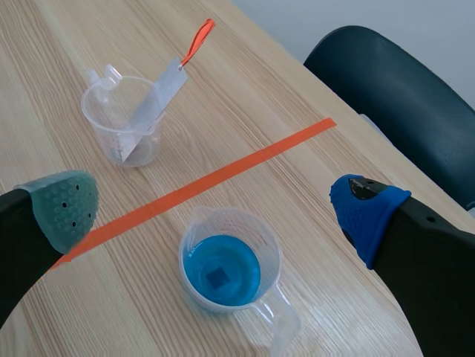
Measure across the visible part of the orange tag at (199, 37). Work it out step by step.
Physical size ≈ 5.9 cm
Edge pixels: (181, 65), (212, 19)
Size in the image = √((212 - 181)² + (65 - 19)²) = 55 px
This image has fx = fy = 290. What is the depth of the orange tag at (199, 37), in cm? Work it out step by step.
Distance from the camera = focal length · physical size / size in the image = 290 · 5.9 / 55 = 31.1 cm
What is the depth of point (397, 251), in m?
0.083
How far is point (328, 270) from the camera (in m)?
0.368
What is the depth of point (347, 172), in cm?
46.7
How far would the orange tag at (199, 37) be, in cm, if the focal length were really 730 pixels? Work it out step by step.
Distance from the camera = focal length · physical size / size in the image = 730 · 5.9 / 55 = 78.3 cm
